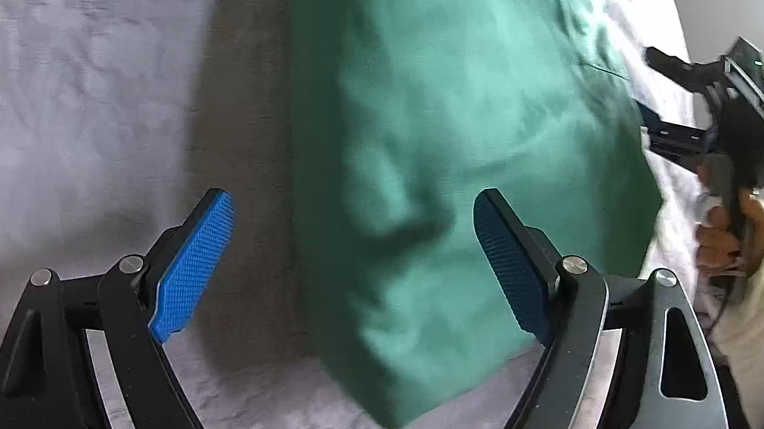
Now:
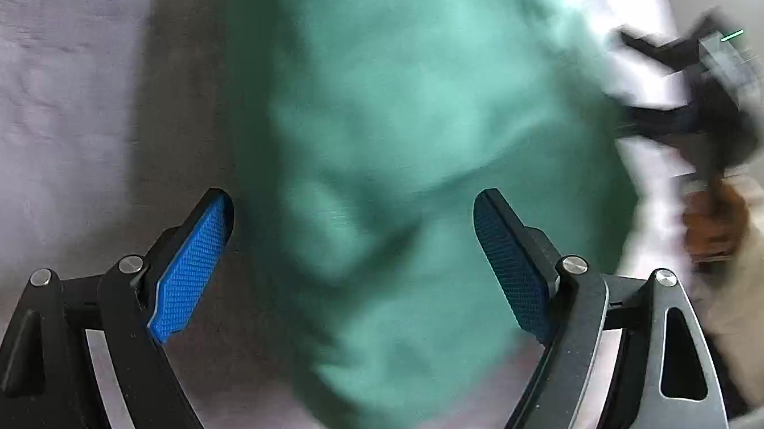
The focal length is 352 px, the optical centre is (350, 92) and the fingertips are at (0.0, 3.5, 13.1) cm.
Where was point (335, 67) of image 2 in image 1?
[396, 53]
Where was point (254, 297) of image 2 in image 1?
[293, 268]
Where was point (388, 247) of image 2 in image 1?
[436, 217]
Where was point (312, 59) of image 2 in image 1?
[376, 45]
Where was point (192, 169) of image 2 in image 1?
[247, 140]
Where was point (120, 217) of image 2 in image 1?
[174, 182]
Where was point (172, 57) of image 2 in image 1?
[236, 37]
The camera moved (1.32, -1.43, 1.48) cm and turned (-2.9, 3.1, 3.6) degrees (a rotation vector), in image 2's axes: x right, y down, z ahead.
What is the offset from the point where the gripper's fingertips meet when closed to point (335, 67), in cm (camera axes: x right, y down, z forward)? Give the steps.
In image 1: (396, 53)
Lens distortion: small
With the camera's turn undone = (396, 53) rotated by (2.9, -3.1, -3.6) degrees = (374, 33)
Disparity in x = 374 - 335 = 39 px
Pixels from centre = 374 - 350 = 24 px
Depth = (focal length · move right - pixels from centre · move ahead) / disparity = (352 · 1.32 - 24 · 1.48) / 39 = (464.64 - 35.52) / 39 = 429.12 / 39 = 11.0 cm
Right of the camera = (x - centre x) · depth / focal length = (335 - 350) · 11.0 / 352 = -0.5 cm
Down from the camera = (y - centre y) · depth / focal length = (67 - 92) · 11.0 / 352 = -0.8 cm
Offset = (right, down, depth) - fingertips = (-0.5, -0.8, 11.0) - (0.0, 3.5, 13.1) = (-0.5, -4.3, -2.1) cm
Between the fingers? no
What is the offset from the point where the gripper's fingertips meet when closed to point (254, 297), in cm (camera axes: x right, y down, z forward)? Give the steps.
In image 1: (293, 268)
Lens distortion: too large to triangulate
Estimated depth ≈ 12.9 cm
Right of the camera ≈ -4.1 cm
Down from the camera ≈ 8.8 cm
Offset = (right, down, depth) - fingertips = (-4.1, 8.8, 12.9) - (0.0, 3.5, 13.1) = (-4.1, 5.3, -0.2) cm
Between the fingers? no
